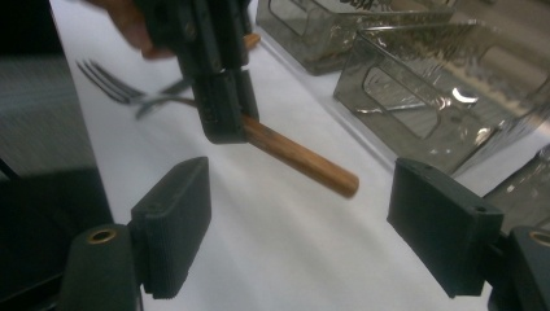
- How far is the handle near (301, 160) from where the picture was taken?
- 6.4 inches
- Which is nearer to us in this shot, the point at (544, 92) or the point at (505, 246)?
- The point at (505, 246)
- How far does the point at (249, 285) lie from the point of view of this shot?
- 6.6 inches
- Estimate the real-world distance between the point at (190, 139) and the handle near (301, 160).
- 4.5 inches
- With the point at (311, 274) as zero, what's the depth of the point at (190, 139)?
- 2.3 inches
